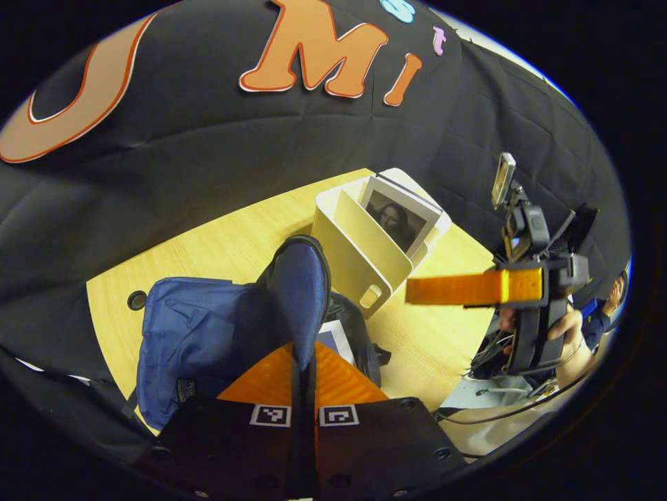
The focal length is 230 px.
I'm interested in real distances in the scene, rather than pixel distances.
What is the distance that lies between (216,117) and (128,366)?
1.933 feet

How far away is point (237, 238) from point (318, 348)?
496mm

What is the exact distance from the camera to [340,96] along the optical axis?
44.3cm

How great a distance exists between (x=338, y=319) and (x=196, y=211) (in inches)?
17.31

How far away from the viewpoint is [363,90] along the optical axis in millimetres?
457

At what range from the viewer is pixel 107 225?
0.275 metres

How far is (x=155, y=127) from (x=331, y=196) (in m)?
0.375

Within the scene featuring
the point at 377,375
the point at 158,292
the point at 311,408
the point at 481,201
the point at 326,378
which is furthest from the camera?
the point at 481,201

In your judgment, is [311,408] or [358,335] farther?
[358,335]

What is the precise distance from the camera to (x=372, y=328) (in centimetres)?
45.6

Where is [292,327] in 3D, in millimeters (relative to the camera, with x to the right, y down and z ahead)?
(-24, 53, 127)

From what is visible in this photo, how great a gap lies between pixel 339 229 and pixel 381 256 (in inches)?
5.28

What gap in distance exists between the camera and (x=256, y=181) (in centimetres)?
54.4

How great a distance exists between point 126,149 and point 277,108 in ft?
1.014

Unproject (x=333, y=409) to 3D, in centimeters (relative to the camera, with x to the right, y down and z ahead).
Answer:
(0.3, 6.9, 6.5)

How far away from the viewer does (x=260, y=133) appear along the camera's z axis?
40.2 centimetres

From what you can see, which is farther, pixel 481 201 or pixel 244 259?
pixel 481 201

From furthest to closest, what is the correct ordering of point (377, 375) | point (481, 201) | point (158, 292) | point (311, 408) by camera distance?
1. point (481, 201)
2. point (377, 375)
3. point (158, 292)
4. point (311, 408)

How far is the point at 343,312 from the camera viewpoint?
413 millimetres

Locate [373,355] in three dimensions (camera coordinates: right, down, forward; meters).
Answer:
(0.083, 0.222, 0.372)

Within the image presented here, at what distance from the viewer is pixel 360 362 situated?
1.164 ft

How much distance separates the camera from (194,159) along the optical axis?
0.337 meters

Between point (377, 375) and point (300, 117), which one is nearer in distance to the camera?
point (377, 375)
